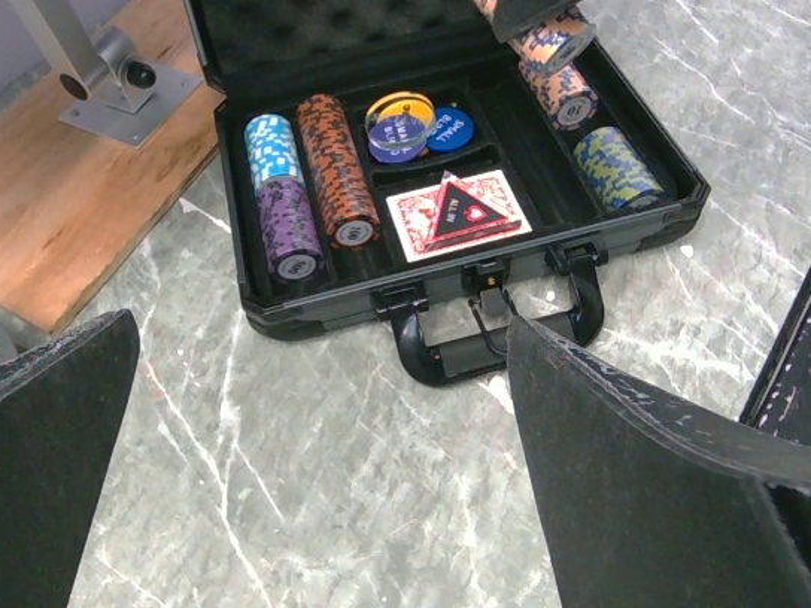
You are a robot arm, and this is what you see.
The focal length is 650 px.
<question>is the gripper right of the handle near (464, 358)</question>
<answer>No</answer>
<question>What forward advance puts the fingertips level with the handle near (464, 358) in meters?</question>
<answer>0.127 metres</answer>
